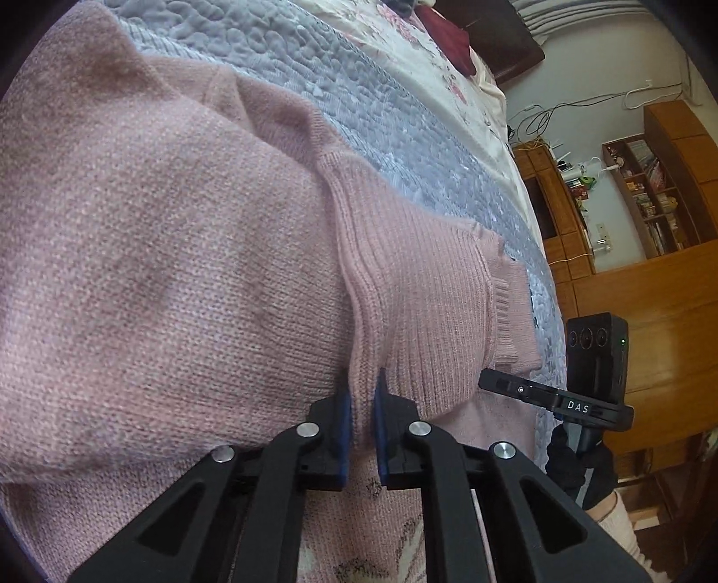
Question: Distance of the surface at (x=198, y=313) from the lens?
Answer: 0.070 m

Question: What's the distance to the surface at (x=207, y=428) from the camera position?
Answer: 0.062 m

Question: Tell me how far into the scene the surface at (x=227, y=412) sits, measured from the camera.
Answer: 0.068 m

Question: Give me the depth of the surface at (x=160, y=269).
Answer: 0.063 m

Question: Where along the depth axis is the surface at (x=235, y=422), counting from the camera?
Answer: 0.069 m

